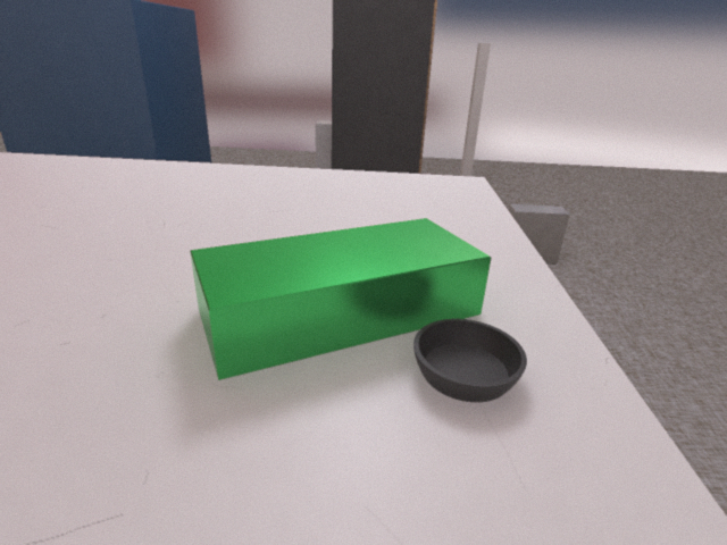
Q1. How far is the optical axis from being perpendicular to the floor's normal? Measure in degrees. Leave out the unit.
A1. 27

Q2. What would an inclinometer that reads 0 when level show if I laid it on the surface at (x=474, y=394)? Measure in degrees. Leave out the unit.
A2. 69

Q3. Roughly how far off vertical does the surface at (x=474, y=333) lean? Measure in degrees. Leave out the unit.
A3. 19

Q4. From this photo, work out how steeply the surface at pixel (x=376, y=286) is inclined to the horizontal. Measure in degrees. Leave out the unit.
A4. 90

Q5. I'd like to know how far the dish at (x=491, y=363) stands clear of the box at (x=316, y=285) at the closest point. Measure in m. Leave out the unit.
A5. 0.014

